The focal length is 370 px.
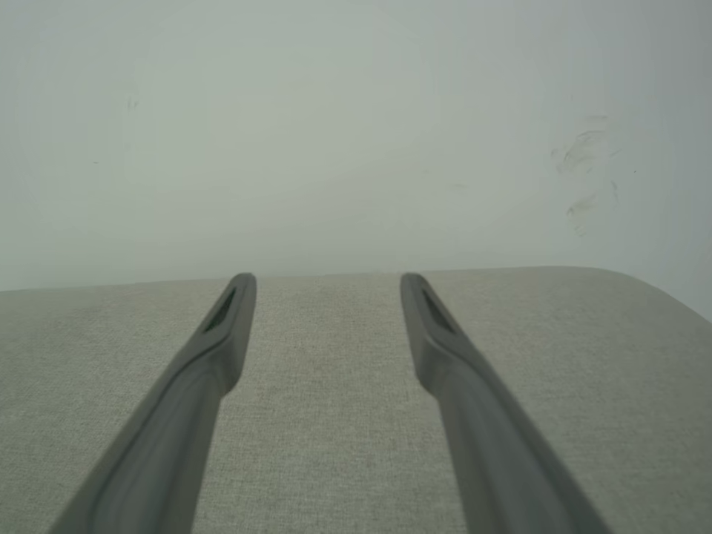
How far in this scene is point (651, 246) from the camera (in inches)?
26.36

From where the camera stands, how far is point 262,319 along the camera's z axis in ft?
1.270

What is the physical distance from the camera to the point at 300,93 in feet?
1.885

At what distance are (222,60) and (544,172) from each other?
55.6cm

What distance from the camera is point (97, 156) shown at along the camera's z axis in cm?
61.6

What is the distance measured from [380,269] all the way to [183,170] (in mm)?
407

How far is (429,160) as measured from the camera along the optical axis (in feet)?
2.017

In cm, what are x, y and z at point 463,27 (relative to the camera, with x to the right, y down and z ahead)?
(15.9, -35.5, 53.7)

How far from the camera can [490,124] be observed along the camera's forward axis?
0.592m

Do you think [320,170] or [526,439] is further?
[320,170]

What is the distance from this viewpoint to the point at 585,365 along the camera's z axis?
0.314 meters

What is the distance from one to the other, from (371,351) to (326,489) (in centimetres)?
13.1

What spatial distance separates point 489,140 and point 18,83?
82.5 cm

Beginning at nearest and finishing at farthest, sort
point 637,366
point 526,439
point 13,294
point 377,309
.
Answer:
1. point 526,439
2. point 637,366
3. point 377,309
4. point 13,294

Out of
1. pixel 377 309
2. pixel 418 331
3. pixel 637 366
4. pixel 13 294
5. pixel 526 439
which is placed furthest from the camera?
pixel 13 294

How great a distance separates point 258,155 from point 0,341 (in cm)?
44.3

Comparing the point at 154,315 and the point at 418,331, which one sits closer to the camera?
the point at 418,331

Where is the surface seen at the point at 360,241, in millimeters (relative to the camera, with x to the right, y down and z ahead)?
(8, -48, 674)

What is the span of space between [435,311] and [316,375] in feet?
0.759

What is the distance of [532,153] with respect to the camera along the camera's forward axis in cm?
60.9

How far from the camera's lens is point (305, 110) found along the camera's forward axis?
58.5 cm

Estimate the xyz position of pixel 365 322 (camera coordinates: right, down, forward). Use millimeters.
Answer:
(9, 57, 375)

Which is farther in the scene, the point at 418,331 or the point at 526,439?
the point at 418,331
